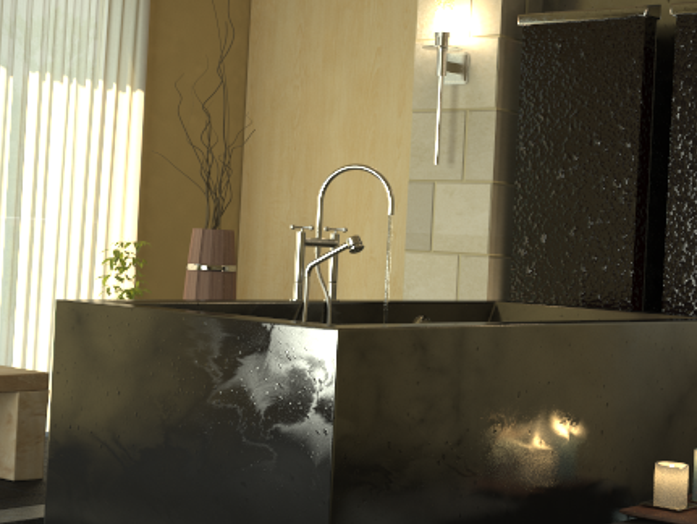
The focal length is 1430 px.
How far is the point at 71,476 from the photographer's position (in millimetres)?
3993

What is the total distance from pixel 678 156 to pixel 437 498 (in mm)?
2299

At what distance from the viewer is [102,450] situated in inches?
154

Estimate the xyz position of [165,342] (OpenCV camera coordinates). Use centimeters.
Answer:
(-47, 21, 375)

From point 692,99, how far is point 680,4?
38cm

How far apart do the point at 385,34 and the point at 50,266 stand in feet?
6.23

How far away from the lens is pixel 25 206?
21.3ft

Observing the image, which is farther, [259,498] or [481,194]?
[481,194]

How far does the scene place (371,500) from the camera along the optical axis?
11.4 feet

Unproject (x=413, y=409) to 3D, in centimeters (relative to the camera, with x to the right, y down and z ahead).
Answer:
(16, 37, 357)

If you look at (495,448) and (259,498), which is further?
(495,448)

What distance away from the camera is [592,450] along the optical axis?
13.8ft

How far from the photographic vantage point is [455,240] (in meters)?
6.13

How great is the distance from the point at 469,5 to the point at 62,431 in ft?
9.57

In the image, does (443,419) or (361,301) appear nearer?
(443,419)

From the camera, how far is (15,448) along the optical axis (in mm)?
5402

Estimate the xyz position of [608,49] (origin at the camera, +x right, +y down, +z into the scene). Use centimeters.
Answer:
(104, -85, 566)

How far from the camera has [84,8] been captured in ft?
21.8

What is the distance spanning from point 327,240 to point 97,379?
112cm

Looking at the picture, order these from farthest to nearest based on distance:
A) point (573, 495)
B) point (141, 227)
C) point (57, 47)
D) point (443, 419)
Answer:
point (141, 227)
point (57, 47)
point (573, 495)
point (443, 419)

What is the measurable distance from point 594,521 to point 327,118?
10.9ft

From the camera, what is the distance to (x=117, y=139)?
6820mm

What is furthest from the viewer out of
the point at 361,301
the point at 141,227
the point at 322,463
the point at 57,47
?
the point at 141,227
